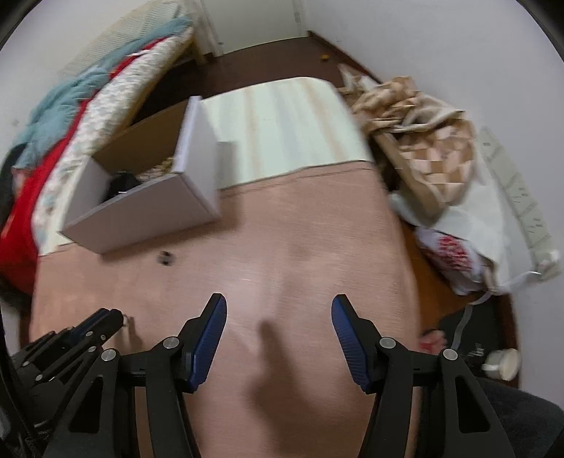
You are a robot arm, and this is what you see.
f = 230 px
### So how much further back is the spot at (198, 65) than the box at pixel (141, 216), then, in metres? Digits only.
1.447

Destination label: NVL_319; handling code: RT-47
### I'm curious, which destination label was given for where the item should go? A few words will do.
Destination label NVL_319

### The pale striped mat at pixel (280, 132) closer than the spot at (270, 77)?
yes

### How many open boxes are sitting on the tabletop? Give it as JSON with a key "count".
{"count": 1}

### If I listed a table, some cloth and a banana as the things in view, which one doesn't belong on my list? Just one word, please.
Banana

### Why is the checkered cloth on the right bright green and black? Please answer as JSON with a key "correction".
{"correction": "The checkered cloth isn't bright green and black; it is brown and cream."}

